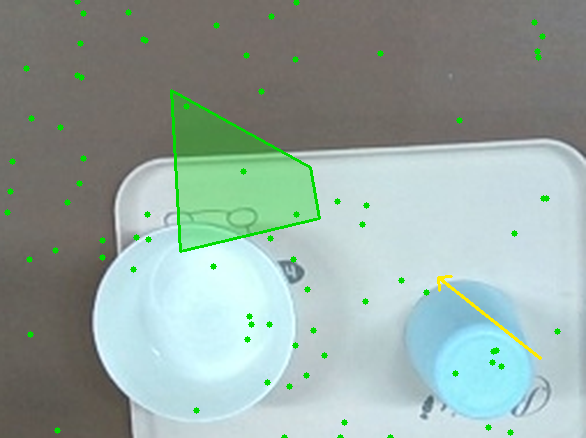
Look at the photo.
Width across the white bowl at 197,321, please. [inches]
4.7
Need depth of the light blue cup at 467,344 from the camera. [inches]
19.5
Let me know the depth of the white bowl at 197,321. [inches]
22.4
